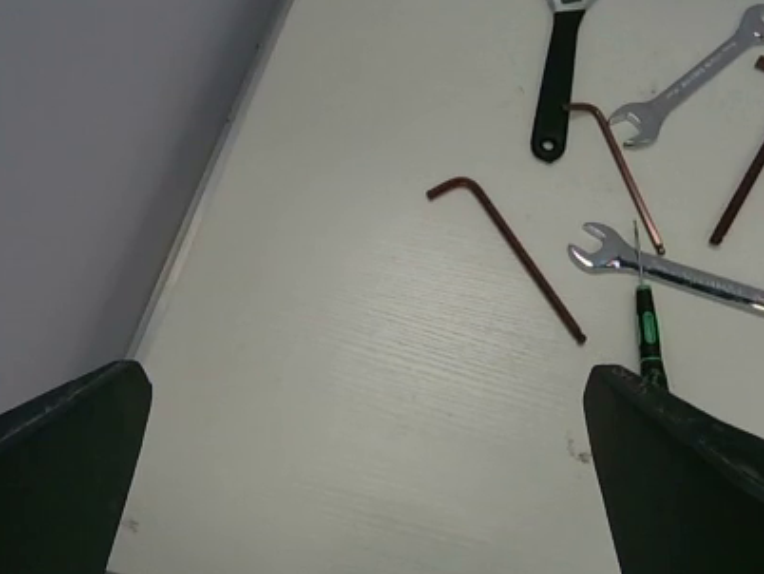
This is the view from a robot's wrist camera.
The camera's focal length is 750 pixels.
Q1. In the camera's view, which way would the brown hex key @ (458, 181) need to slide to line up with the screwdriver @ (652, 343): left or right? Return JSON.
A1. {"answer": "right"}

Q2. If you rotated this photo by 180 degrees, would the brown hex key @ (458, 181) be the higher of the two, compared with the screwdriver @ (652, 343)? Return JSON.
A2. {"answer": "no"}

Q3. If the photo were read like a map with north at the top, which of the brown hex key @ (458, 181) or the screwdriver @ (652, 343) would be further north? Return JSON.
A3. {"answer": "the brown hex key"}

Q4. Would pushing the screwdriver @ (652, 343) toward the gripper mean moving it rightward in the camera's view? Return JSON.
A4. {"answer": "no"}

